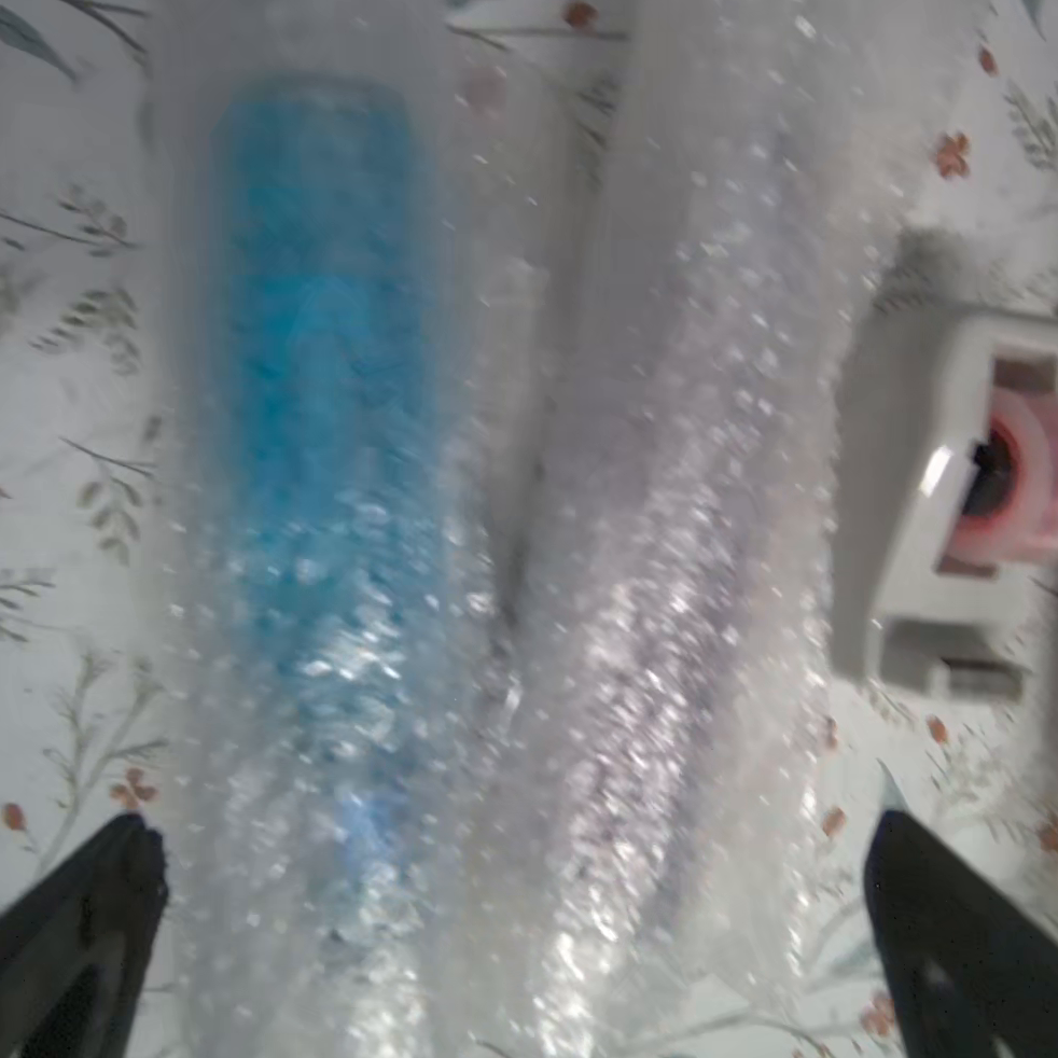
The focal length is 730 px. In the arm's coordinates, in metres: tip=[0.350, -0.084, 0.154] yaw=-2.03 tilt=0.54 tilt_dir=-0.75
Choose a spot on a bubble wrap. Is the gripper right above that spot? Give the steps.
Bubble wrap: pixel (646, 831)
Going straight down, the gripper lands at: (448, 674)
Gap right in the image ≈ 0.050 m
Gap up in the image ≈ -0.038 m
Image right, in the arm's axes = (cos(yaw), sin(yaw)) = (cos(-2.03), sin(-2.03)) = (-0.443, -0.896)
Image up, in the arm's axes = (-sin(yaw), cos(yaw)) = (0.896, -0.443)
Move = gap right × image right + gap up × image up = 0.050 × (-0.443, -0.896) + (-0.038) × (0.896, -0.443) = (-0.056, -0.028) m
New position = tip + move = (0.350, -0.084) + (-0.056, -0.028) = (0.294, -0.112) m
Length of the move = √((-0.056)² + (-0.028)²) = 0.063 m
Lined up (within 0.02 m)? 0.063 ≥ 0.02, so no
